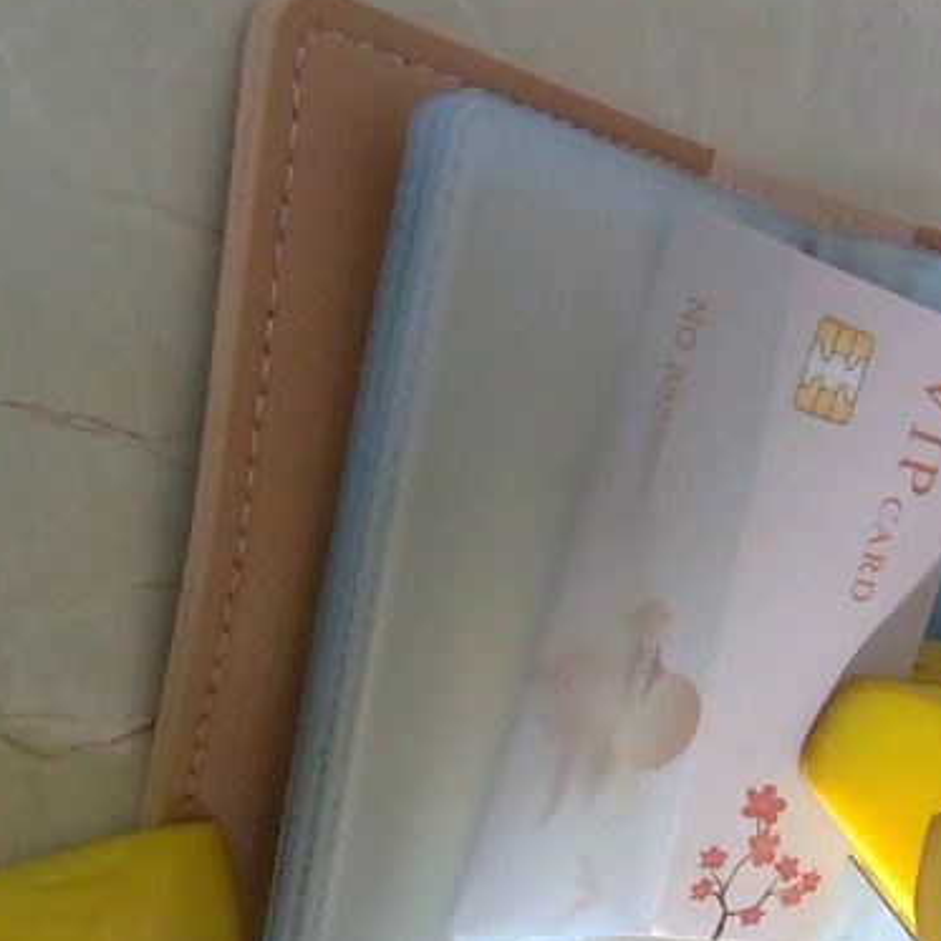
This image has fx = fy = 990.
Could you tell me how long the pinkish credit card is in the real world in m? Return JSON. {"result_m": 0.087}
Depth check: which is nearer the camera, the card holder or the pinkish credit card? Return JSON. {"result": "card holder"}
